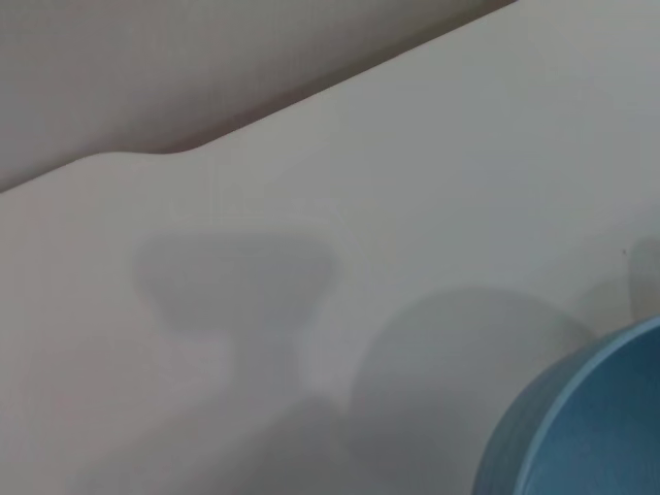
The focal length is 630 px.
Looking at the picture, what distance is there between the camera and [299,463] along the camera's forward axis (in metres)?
0.306

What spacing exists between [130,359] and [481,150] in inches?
9.25

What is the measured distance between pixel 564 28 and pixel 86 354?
363 mm

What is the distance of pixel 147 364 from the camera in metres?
0.323

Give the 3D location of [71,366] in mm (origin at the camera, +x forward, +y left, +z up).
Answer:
(321, 127, -59)

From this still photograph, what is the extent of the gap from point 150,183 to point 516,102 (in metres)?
0.231

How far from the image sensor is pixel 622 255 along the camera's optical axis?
1.175 ft

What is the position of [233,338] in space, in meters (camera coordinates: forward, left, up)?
(0.330, 0.047, -0.047)

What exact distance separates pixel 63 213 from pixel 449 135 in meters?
0.231

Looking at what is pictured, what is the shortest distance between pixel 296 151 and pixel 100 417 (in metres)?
0.183

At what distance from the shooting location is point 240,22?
1.158 feet

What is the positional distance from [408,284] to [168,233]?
0.137 m

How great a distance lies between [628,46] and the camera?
42.1cm

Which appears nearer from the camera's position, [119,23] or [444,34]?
[119,23]

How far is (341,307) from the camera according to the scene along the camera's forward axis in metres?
0.339

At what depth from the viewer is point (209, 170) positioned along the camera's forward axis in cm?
37.1

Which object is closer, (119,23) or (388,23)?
(119,23)

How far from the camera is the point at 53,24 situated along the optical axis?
287 mm

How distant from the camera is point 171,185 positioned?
0.366 meters

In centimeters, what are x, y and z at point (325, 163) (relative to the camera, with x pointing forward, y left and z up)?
(37.6, -0.1, 5.2)
